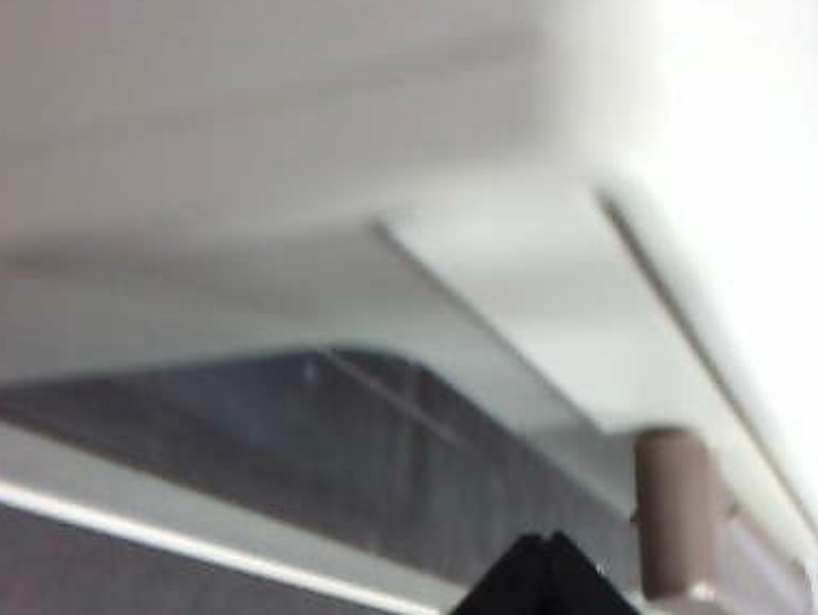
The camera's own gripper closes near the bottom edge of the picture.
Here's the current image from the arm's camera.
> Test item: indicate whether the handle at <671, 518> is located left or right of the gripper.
The handle at <671, 518>? right.
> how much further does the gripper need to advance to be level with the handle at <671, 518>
It's 3.1 centimeters.
